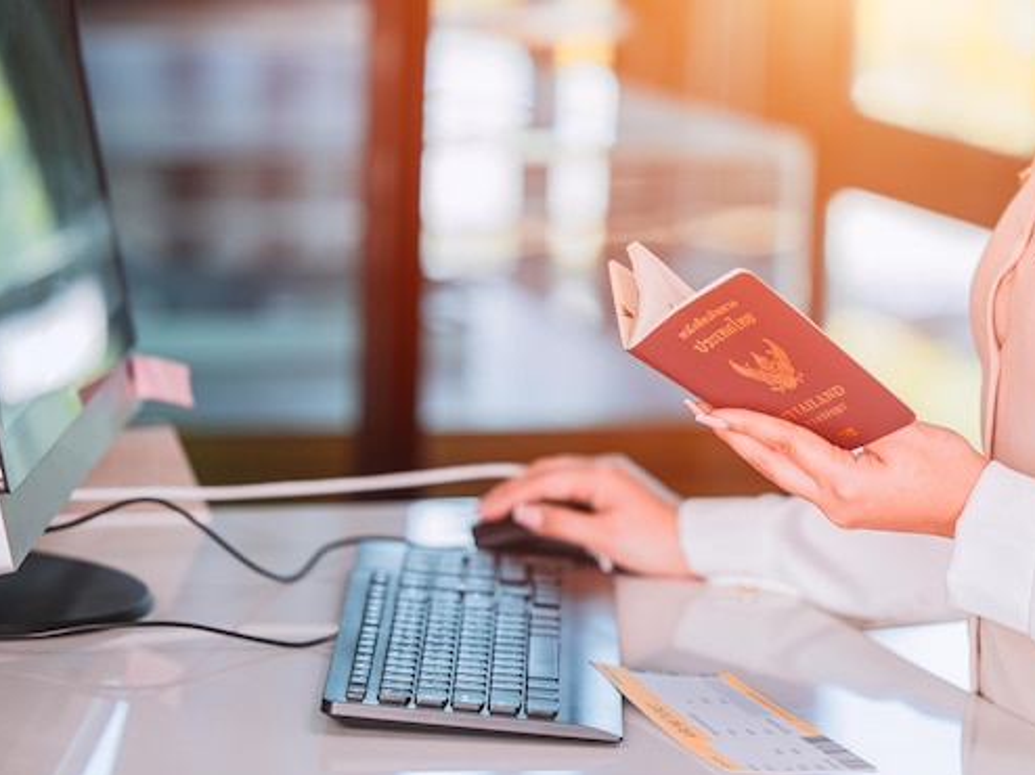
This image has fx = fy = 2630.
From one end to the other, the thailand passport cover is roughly 0.5 ft.
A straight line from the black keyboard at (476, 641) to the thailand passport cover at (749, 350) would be 0.7 ft long.
